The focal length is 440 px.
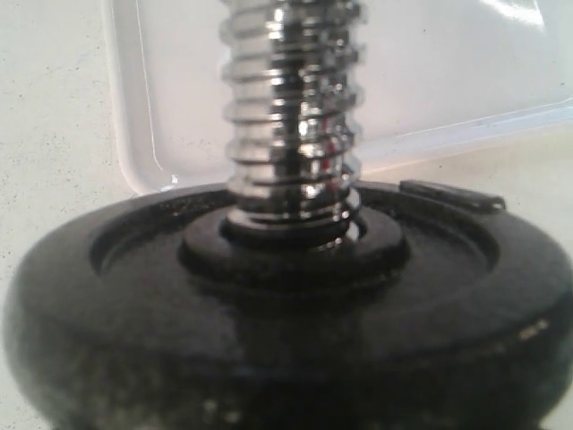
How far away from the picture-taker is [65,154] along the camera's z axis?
241mm

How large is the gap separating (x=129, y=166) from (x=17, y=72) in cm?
9.7

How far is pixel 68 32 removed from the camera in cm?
26.5

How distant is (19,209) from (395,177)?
197 millimetres

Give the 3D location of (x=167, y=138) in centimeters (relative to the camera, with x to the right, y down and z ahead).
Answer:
(-6.4, -3.1, 24.0)

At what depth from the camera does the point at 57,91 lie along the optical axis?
25.3cm

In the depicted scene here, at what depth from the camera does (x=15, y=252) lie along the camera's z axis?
0.743ft

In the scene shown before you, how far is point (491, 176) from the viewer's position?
0.743ft

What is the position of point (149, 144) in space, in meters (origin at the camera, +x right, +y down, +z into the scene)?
(-0.073, -0.027, 0.238)

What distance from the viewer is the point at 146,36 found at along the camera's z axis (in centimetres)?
26.1

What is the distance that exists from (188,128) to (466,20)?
0.168m

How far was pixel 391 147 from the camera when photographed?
233 millimetres

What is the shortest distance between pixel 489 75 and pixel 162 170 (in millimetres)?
184

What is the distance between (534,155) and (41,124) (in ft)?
0.871

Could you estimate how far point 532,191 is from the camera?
0.224 metres

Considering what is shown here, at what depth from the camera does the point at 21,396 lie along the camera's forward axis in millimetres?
207

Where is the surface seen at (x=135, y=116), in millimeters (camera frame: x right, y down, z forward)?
(-82, -43, 243)

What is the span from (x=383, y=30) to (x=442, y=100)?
0.054 metres
